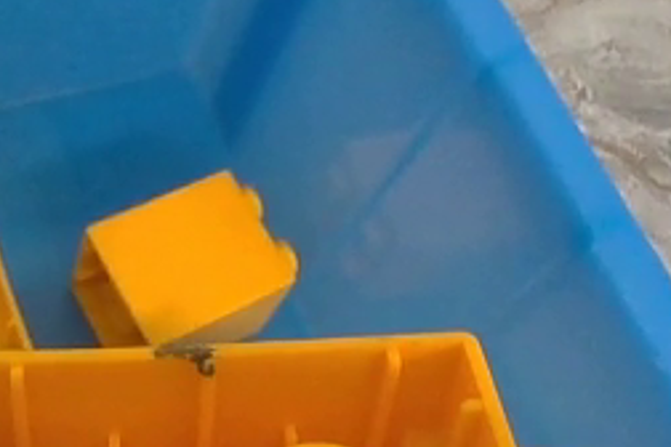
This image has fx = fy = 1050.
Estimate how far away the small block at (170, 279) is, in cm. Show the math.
Physical size ~ 4.9 cm
Opposite edges: (86, 313), (274, 238)
Apparent size = sqrt((274 - 86)**2 + (313 - 238)**2) = 202 px
Distance = focal length * physical size / apparent size = 1050 * 4.9 / 202 = 25.5 cm
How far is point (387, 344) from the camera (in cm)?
8.9
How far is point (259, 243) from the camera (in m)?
0.240
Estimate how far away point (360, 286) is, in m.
0.236
